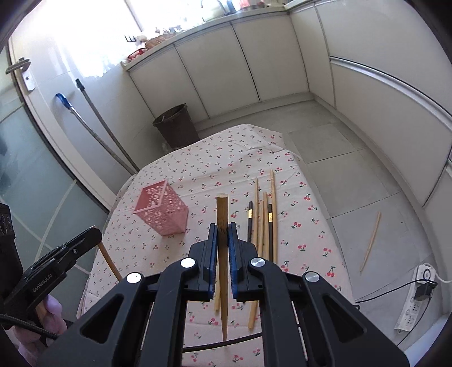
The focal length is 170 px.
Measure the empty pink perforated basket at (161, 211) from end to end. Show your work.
Actual size ≈ 13.2 cm
Edges: (141, 189), (186, 227)
Size in the image = √((186 - 141)² + (227 - 189)²) = 59 px
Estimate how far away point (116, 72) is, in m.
0.828
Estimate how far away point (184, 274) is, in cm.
6.7
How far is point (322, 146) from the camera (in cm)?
76.1
